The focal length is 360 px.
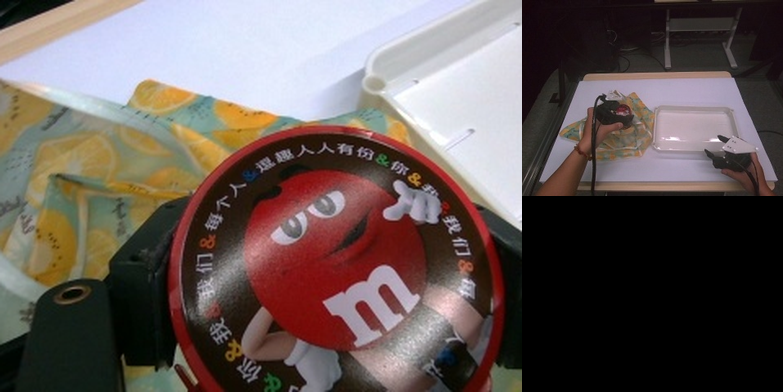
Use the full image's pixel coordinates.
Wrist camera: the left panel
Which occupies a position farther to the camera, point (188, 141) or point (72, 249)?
point (72, 249)

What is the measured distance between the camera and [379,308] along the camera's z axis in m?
0.067

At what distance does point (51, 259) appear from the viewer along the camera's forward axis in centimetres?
18.7

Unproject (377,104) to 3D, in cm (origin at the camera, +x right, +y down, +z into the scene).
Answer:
(7.2, -5.7, 21.3)

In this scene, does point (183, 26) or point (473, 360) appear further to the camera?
point (183, 26)

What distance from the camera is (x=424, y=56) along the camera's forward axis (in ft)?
0.849

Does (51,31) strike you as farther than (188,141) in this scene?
Yes

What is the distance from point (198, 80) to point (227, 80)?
2.3cm

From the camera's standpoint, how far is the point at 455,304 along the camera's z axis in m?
0.067

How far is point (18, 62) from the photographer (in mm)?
300

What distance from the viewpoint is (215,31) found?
0.301 meters

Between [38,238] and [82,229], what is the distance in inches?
1.13

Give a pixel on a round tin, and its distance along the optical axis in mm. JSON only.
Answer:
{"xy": [337, 270], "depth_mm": 70}

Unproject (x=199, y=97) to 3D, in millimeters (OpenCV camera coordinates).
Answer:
(-43, -71, 258)

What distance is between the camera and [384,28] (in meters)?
0.289

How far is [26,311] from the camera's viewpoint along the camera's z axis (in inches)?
5.61

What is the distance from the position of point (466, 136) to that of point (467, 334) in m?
0.210

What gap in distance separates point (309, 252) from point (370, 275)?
13 millimetres
